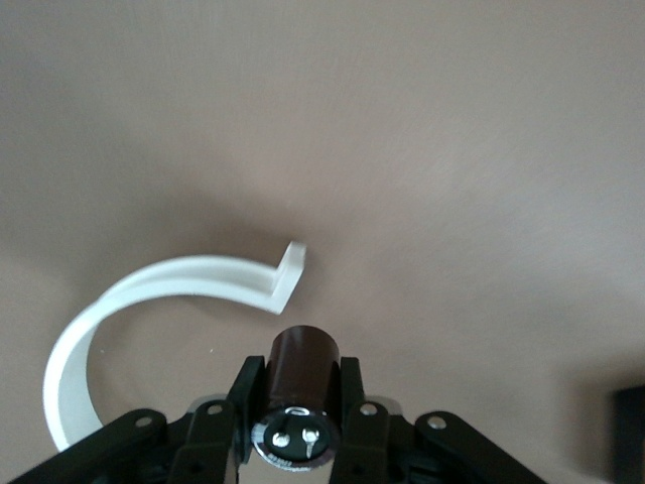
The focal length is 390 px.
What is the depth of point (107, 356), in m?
0.205
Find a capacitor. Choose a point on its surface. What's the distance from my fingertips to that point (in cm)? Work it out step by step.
Where the fingertips would meet: at (301, 394), depth ≈ 16.4 cm
Capacitor: at (302, 368), depth ≈ 13.8 cm
Forward = object depth - fingertip depth = 13.8 - 16.4 = -2.6 cm
Right of the fingertips ≈ 0.2 cm
Down from the fingertips ≈ -1.9 cm
Total distance = √(forward² + right² + down²) = √((-2.6)² + 0.2² + (-1.9)²) = 3.2 cm
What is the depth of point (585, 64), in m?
0.163
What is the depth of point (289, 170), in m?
0.175
